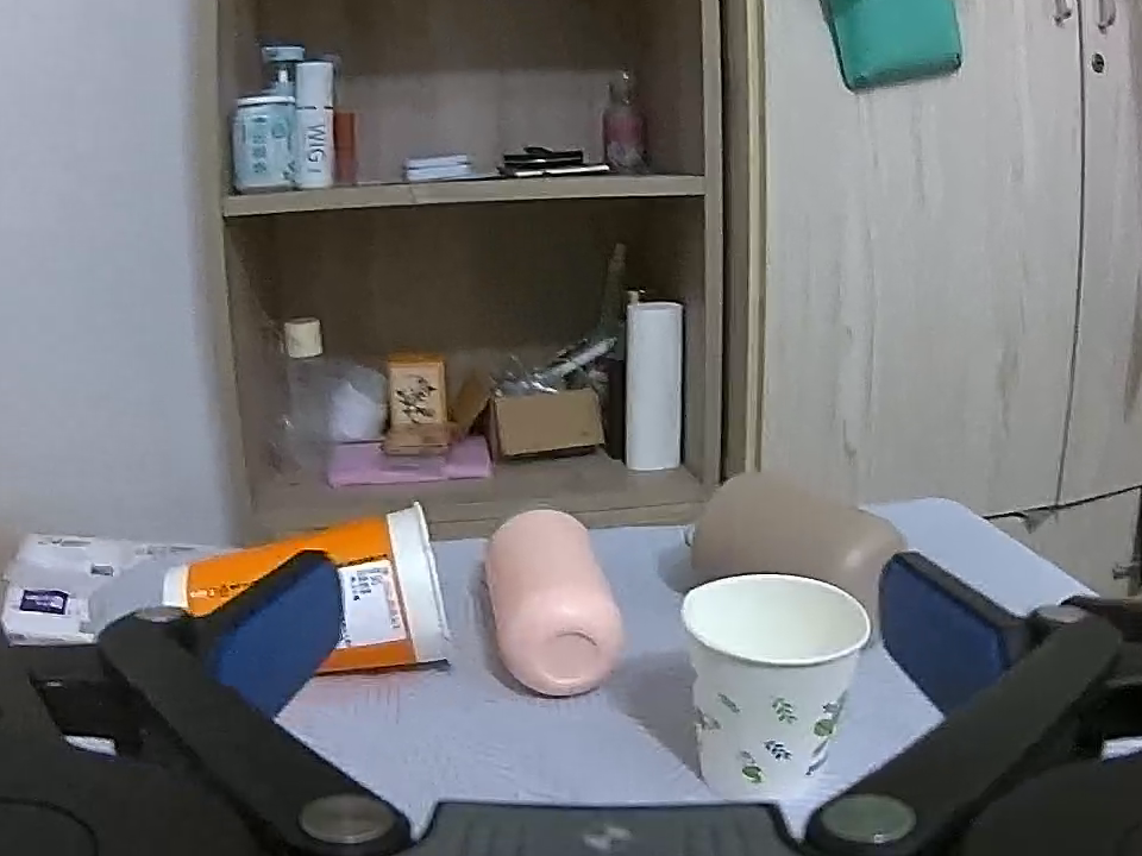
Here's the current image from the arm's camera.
In the photo, is the white leaf-print paper cup at pixel x=771, y=712 right or left of the pink cup at pixel x=560, y=621?
Answer: Right.
Does the pink cup at pixel x=560, y=621 have a width above 100 millimetres? Yes or no?
Answer: No.
